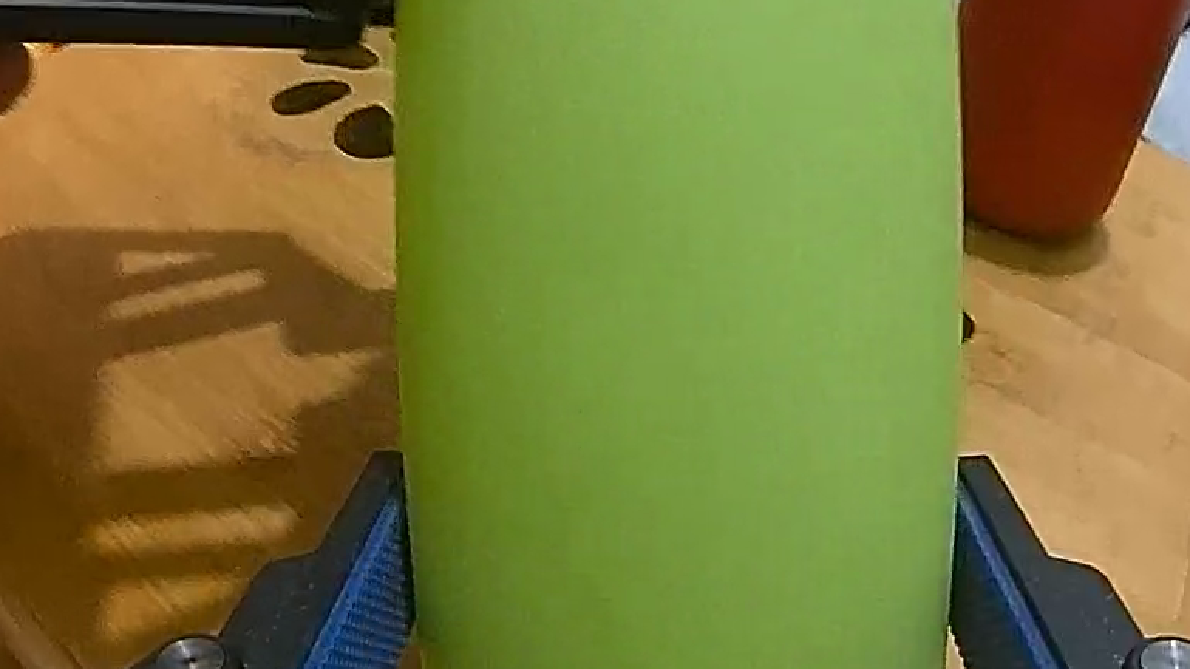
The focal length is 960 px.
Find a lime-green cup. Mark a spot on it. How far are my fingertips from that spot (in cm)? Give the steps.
Where the fingertips would meet: pixel (679, 501), depth ≈ 12.9 cm
Lime-green cup: pixel (679, 45), depth ≈ 8.4 cm
Ahead = object depth - fingertip depth = 8.4 - 12.9 = -4.5 cm
Right of the fingertips ≈ 0.0 cm
Down from the fingertips ≈ -5.4 cm
Distance = √(ahead² + right² + down²) = √((-4.5)² + 0.0² + (-5.4)²) = 7.0 cm
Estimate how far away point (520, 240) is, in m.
0.088
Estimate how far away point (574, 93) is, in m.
0.085
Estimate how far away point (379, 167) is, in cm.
24.1
